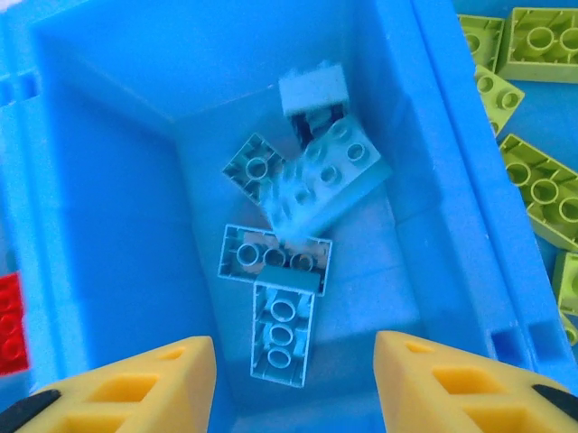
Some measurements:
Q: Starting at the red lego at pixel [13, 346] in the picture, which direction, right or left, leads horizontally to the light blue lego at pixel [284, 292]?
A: right
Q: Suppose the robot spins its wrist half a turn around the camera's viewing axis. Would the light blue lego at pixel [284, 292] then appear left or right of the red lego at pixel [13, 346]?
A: left
